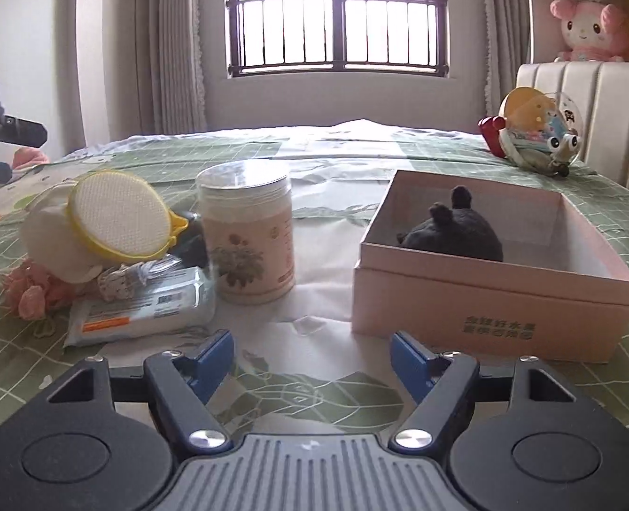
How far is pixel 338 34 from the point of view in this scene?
1876 mm

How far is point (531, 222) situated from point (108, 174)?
44.0 centimetres

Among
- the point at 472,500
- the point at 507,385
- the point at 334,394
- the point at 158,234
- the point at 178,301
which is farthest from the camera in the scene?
the point at 158,234

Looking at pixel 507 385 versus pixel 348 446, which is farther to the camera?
pixel 507 385

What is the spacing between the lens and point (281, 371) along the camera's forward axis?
0.672 ft

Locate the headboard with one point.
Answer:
[611, 124]

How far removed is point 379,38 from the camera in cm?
186.6

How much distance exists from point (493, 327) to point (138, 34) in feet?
8.287

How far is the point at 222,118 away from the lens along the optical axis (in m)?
2.110

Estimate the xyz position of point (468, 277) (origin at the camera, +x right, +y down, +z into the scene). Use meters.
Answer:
(0.090, 0.013, 0.192)

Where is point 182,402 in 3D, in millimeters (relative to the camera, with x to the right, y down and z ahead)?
(-28, 32, 67)

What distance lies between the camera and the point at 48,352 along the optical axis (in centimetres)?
20.4

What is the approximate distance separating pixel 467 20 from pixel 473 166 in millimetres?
1700

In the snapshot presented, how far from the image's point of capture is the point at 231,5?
1.813 metres

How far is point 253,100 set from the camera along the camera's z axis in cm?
205.1

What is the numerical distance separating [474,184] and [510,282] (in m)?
0.190

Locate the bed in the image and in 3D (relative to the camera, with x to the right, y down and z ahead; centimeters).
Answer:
(24,387), at (-20.0, 9.2, 16.8)

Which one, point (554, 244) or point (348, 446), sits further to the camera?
point (554, 244)

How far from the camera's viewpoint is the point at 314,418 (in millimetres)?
172
